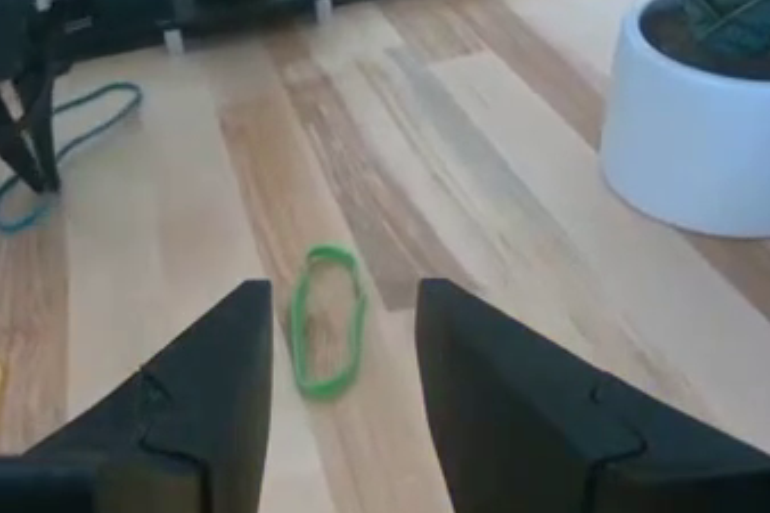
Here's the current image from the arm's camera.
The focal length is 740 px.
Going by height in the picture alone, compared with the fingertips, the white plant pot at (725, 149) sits higher.
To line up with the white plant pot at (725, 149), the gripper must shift right.
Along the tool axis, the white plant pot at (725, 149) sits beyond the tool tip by 17.9 cm.
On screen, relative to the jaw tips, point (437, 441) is lower.
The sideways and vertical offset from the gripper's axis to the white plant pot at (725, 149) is 16.4 cm to the right and 3.3 cm down.
